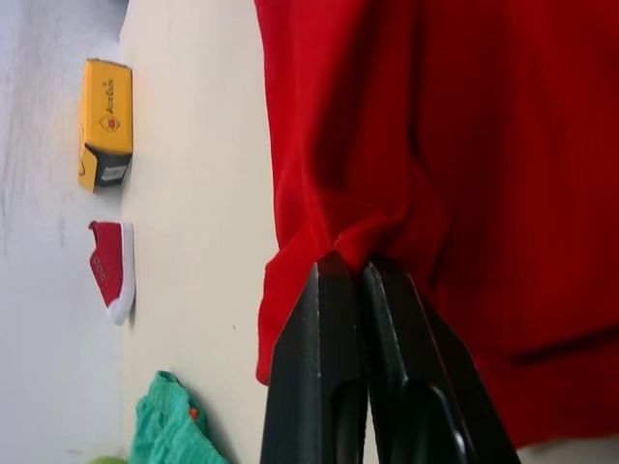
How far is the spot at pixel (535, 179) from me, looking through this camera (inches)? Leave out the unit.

3.4

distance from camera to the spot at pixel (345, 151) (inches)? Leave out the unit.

3.9

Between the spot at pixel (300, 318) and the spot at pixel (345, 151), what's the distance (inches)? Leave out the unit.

1.9

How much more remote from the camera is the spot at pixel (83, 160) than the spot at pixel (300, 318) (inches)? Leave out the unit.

22.4

